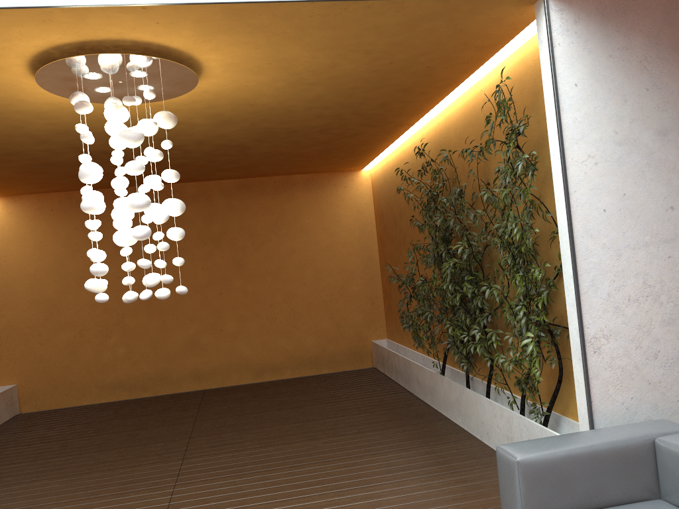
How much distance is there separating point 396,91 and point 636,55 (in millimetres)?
2009

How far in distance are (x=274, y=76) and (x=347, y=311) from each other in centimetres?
510

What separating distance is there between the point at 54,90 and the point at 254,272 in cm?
499

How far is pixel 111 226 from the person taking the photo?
8.35m

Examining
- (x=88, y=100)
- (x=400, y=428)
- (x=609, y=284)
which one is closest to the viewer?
(x=609, y=284)

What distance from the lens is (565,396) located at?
4.00 meters

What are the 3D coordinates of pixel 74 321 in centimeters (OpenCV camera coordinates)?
(-370, 94, 822)

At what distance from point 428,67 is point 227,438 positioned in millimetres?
3891

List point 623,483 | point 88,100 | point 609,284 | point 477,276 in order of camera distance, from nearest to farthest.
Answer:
point 623,483
point 609,284
point 88,100
point 477,276

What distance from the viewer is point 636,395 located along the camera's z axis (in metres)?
3.33

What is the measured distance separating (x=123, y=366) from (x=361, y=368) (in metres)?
3.42

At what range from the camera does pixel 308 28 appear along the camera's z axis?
3.47 meters

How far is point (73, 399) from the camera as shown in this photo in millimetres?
8178

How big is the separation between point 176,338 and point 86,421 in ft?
5.67

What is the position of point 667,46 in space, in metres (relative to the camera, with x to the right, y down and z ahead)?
(1.92, -1.22, 3.45)

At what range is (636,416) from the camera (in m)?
3.33

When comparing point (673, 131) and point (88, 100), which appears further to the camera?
point (88, 100)

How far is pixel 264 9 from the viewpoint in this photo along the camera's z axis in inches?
125

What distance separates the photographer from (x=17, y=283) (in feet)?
26.6

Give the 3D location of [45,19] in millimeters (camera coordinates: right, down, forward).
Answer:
(-1516, -1212, 3032)

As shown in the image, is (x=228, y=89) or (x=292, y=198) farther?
(x=292, y=198)

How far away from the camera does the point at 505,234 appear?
13.5 ft

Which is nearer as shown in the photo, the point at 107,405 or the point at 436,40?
the point at 436,40
